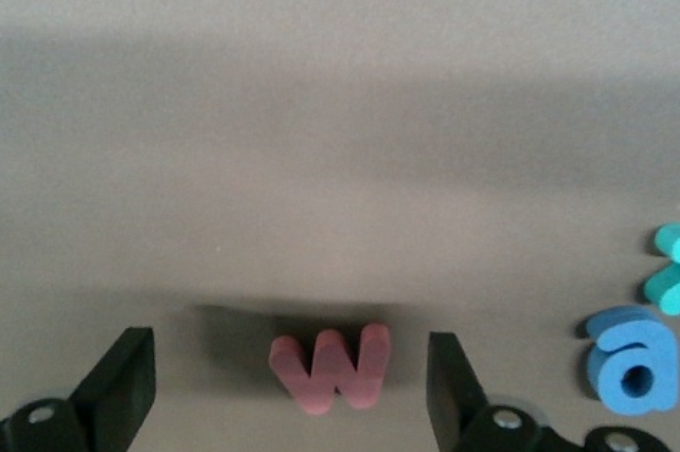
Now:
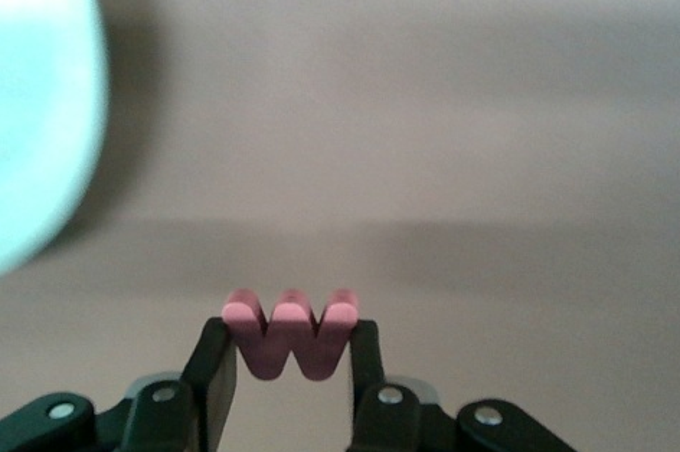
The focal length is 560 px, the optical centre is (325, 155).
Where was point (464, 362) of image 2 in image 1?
[185, 290]
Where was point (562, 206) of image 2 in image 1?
[317, 33]
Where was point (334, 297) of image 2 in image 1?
moved
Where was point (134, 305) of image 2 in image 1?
out of view
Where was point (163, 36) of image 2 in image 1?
out of view
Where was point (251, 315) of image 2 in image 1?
moved
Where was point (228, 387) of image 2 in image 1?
on the gripper
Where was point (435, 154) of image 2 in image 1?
out of view
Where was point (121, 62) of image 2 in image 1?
out of view
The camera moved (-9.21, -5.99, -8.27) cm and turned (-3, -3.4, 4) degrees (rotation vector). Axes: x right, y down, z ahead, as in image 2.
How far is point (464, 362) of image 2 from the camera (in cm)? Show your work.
In image 1: (185, 290)
Lens distortion: small
With the camera's turn undone = (185, 290) rotated by (3, 3.4, -4) degrees = (230, 266)
Parallax in x = 230 - 464 = -234 px
Pixels from centre = 230 - 325 = -95 px
Depth = (focal length × move right - pixels from centre × move ahead) / parallax = (560 × (-9.21) - (-95) × (-8.27)) / (-234) = (-5157.6 - 785.65) / (-234) = -5943.25 / (-234) = 25.4 cm
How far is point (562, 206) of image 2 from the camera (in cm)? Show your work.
In image 1: (317, 33)
Lens distortion: small
With the camera's turn undone = (317, 33) rotated by (3, 3.4, -4) degrees = (341, 2)
Parallax in x = 341 - 562 = -221 px
Pixels from centre = 341 - 325 = 16 px
Depth = (focal length × move right - pixels from centre × move ahead) / parallax = (560 × (-9.21) - 16 × (-8.27)) / (-221) = (-5157.6 - (-132.32)) / (-221) = -5025.28 / (-221) = 22.7 cm
